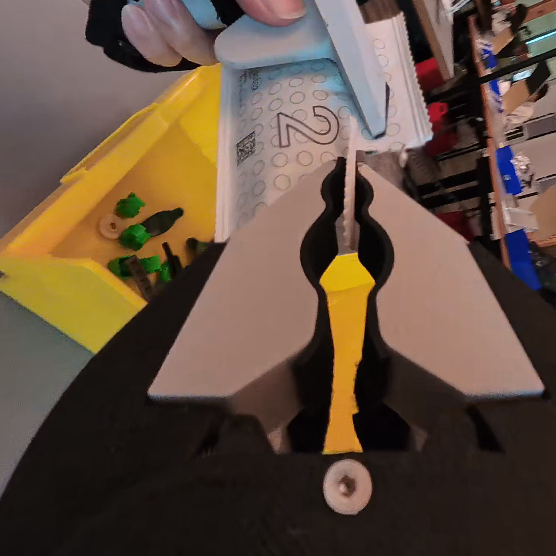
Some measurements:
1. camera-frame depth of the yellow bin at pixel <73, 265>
About 18.8 centimeters.
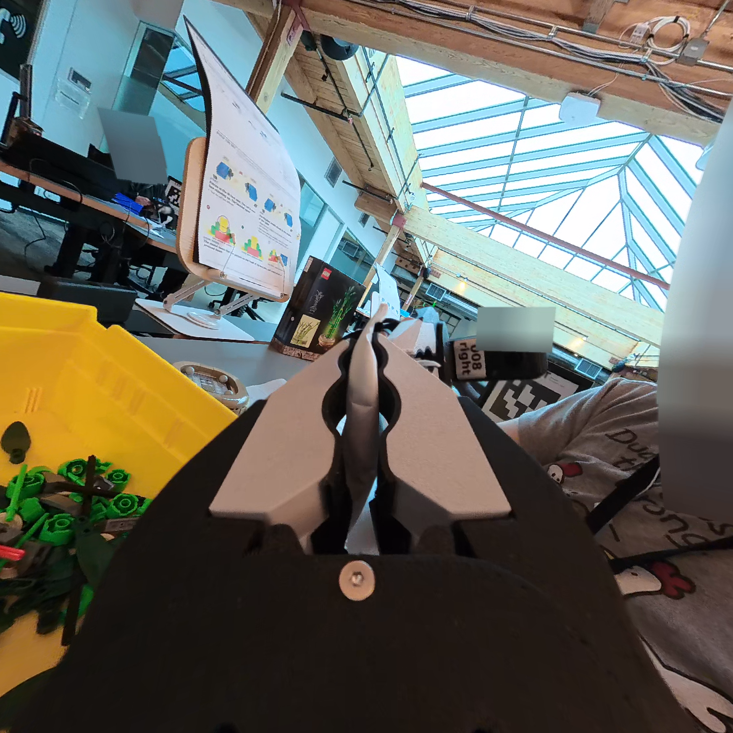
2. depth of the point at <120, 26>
About 323.8 centimeters.
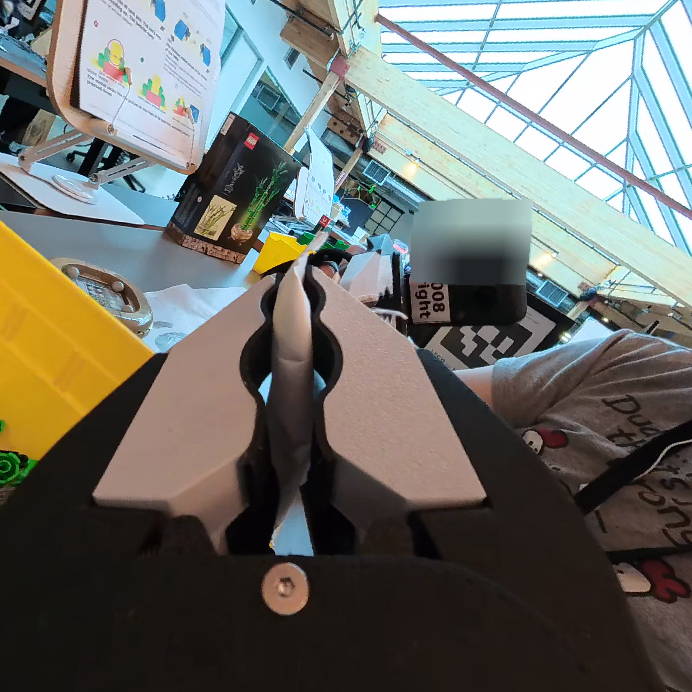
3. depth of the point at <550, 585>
About 6.1 centimeters.
